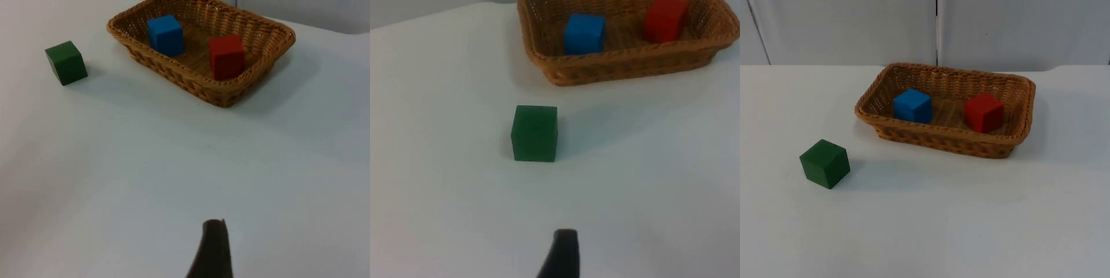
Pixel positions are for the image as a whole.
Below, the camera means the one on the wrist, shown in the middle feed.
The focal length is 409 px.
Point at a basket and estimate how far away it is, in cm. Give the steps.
Position in the image: (628, 70)
Opposite edges: (522, 38), (733, 12)
Size in pixels = √((733 - 522)² + (38 - 12)²) = 213 px
Real size ≈ 29.4 cm
Depth = focal length · real size / size in pixels = 409 · 29.4 / 213 = 56.5 cm
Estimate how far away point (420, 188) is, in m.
0.482
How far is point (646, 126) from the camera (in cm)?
53.2
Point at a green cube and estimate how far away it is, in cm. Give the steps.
Position in the image: (533, 133)
Opposite edges: (533, 161), (535, 106)
Size in pixels = √((535 - 533)² + (161 - 106)²) = 55 px
Real size ≈ 6.7 cm
Depth = focal length · real size / size in pixels = 409 · 6.7 / 55 = 49.8 cm
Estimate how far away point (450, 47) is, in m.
0.659
